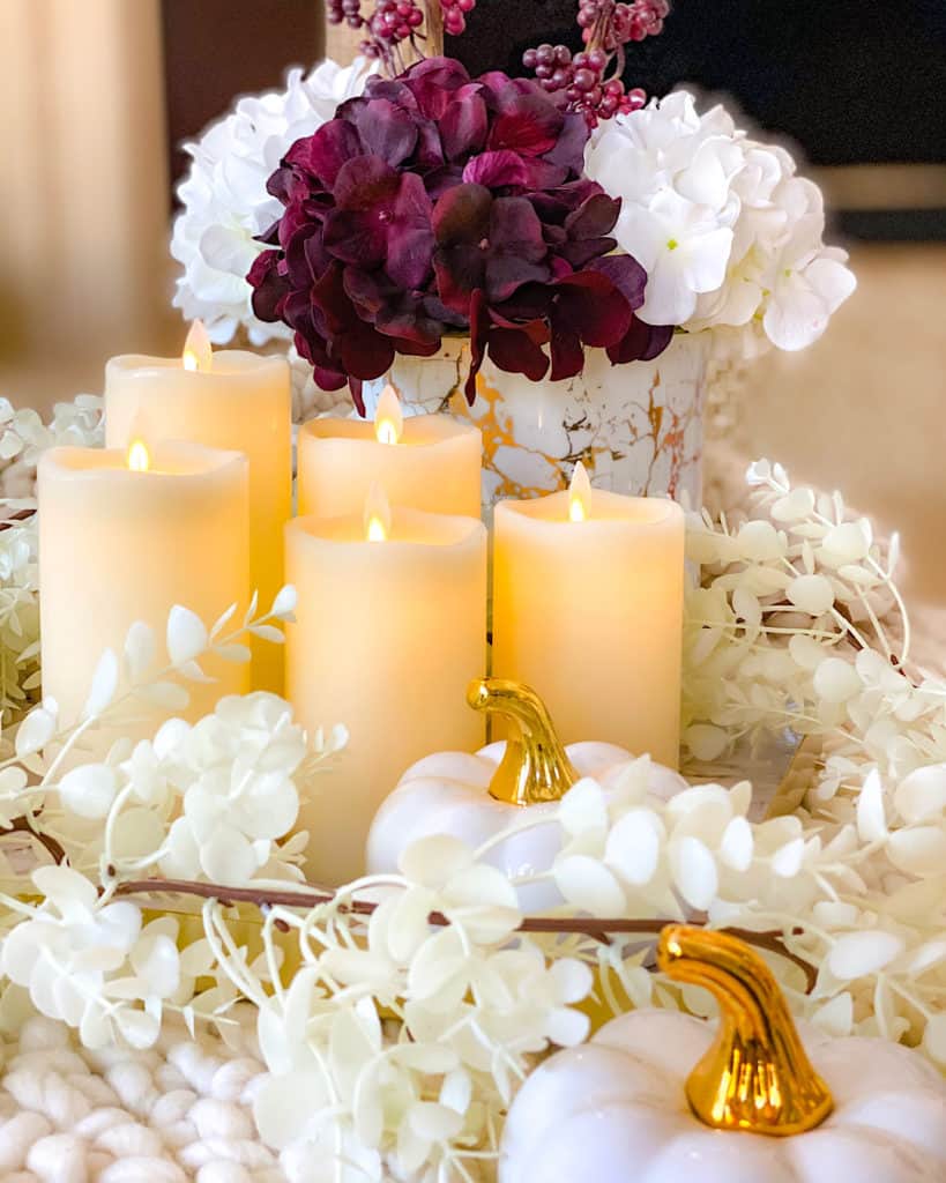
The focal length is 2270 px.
Q1. What's the overall length of the white pillar candle seen at x=382, y=657 in millimeters? A rough figure will do. Answer in a sentence.
A1. The longest visible dimension of the white pillar candle seen at x=382, y=657 is 143 millimetres.

Q2. For a 60 millimetres opening, is the white ceramic pumpkin seen at x=501, y=791 narrow enough?
A2. Nope.

Q3. How wide is the white pillar candle seen at x=382, y=657 where the fingers would close on it in millimeters? A rough figure will do. Answer in a sentence.
A3. A grasp on the white pillar candle seen at x=382, y=657 requires a jaw opening of about 74 millimetres.

Q4. What is the length of the marble vase at its widest or tallest, whichever is longer in millimeters? A rough figure will do. Answer in a sentence.
A4. The object referred to as the marble vase is roughly 153 millimetres long.

Q5. Which sits closer to the camera, the brown garland stem seen at x=437, y=917 or the marble vase, in this frame? Answer in a sentence.
A5. Of the brown garland stem seen at x=437, y=917 and the marble vase, nearest the camera position is the brown garland stem.

